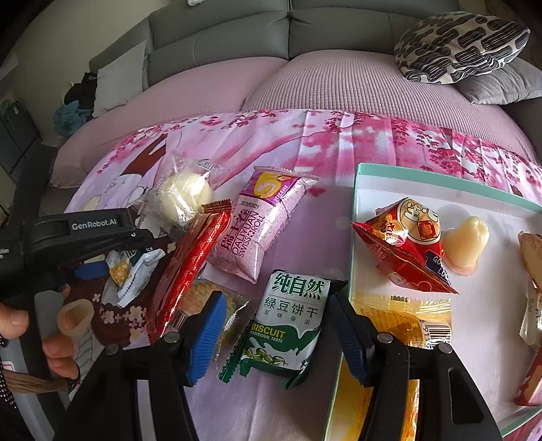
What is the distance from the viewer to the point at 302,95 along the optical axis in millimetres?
363

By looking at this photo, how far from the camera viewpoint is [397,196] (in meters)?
0.182

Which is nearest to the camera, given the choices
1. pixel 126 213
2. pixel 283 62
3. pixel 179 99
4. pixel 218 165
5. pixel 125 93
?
pixel 126 213

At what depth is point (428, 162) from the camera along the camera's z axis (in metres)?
0.206

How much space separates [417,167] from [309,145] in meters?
0.132

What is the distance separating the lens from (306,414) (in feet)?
0.327

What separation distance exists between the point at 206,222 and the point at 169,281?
0.054m

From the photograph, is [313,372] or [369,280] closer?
[313,372]

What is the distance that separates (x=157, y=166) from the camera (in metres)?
0.282

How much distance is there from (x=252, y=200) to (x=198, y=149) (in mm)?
173

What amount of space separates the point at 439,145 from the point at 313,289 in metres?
0.274

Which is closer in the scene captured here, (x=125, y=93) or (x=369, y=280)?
(x=369, y=280)

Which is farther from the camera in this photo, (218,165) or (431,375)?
(218,165)

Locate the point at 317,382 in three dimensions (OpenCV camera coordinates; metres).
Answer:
(0.031, 0.106, 0.113)

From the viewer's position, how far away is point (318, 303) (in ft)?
0.403

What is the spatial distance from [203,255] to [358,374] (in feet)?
0.400

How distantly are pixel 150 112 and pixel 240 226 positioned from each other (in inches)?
23.83

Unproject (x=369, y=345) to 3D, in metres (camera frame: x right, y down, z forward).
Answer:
(0.037, 0.046, 0.066)

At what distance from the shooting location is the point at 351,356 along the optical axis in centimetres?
7.0

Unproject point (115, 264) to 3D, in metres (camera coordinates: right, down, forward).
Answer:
(-0.155, 0.040, 0.174)

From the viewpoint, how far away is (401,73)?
1.139ft

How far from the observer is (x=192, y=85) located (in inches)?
22.39

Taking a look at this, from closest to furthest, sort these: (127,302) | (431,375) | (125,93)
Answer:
(431,375), (127,302), (125,93)
